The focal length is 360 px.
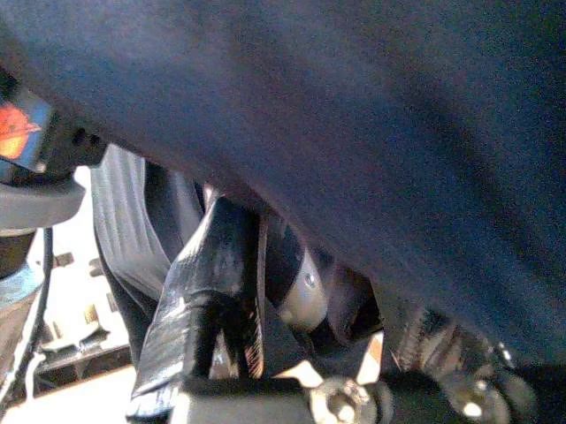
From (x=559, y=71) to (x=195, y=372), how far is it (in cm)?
8.7

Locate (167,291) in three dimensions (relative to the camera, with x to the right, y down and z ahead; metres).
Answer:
(-0.021, 0.015, 0.065)

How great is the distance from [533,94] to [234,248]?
0.064m

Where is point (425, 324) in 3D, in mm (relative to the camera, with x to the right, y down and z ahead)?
(28, 23, 70)

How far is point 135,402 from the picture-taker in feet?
0.209

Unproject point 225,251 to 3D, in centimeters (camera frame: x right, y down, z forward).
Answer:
(-1.0, 0.8, 6.4)

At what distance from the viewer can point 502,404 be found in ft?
0.191

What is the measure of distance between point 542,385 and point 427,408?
0.021m

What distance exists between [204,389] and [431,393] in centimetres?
3.7

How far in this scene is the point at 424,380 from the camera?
6.1 cm

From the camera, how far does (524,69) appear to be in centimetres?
6.7

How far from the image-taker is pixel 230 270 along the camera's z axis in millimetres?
63

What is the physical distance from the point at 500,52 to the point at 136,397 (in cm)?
9.4

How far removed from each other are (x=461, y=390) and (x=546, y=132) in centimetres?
5.2

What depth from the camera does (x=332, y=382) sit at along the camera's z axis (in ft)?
0.188

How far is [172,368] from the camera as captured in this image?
0.218 feet

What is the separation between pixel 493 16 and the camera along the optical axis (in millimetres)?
65

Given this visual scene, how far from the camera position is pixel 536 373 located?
0.061 meters
